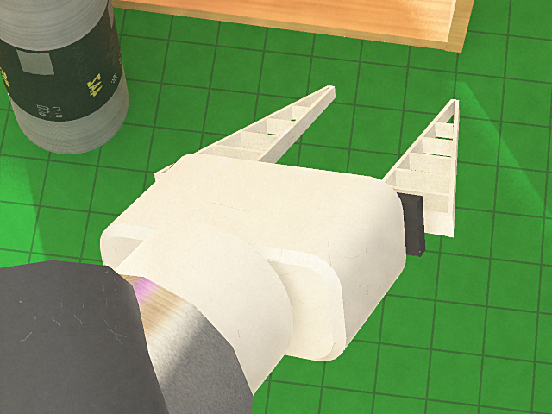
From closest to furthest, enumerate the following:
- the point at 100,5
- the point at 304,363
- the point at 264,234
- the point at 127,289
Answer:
the point at 127,289
the point at 264,234
the point at 100,5
the point at 304,363

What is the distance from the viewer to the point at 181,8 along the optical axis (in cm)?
85.4

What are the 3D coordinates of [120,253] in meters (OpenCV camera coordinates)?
(-0.053, 0.016, 0.550)

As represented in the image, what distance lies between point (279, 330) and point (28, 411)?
0.410 feet

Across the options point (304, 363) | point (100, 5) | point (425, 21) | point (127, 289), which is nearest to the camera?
point (127, 289)

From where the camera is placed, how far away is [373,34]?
0.85m

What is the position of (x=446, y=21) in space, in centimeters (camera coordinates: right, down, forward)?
(9.0, -9.8, 85.1)

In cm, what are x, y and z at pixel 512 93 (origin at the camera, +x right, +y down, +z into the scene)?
(12.5, -6.0, 84.5)

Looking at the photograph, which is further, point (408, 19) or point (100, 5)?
point (408, 19)

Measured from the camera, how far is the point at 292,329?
52.7 centimetres

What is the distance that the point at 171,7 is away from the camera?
854mm

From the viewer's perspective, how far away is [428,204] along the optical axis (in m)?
0.58

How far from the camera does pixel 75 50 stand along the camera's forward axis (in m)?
0.73

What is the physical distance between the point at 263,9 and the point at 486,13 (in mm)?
120

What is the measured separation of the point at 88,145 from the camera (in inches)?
32.48

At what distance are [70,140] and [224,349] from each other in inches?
14.11

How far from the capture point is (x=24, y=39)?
2.345 feet

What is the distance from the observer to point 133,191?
82.3cm

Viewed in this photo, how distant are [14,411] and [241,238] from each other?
140 millimetres

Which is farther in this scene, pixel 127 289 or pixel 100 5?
pixel 100 5

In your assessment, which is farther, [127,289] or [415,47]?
[415,47]

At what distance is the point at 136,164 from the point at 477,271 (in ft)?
0.60

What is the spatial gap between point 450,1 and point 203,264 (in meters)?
0.39
